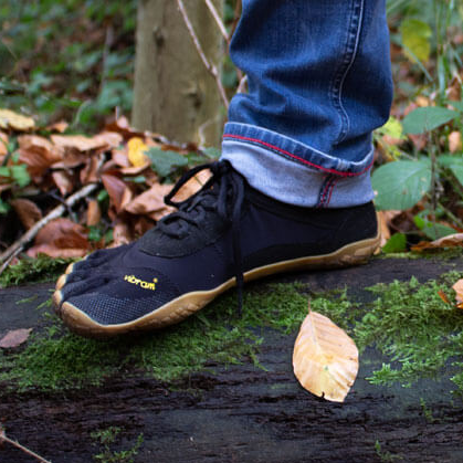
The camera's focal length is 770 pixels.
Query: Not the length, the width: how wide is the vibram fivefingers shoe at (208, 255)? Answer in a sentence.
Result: I'd put it at 9.5 cm.
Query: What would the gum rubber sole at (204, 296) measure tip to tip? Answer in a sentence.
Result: It's 23.8 cm long.
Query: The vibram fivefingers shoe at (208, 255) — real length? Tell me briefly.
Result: Around 25.6 cm long.
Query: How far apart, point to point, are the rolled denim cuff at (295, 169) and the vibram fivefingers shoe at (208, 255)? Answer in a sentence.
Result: They're about 9.6 cm apart.
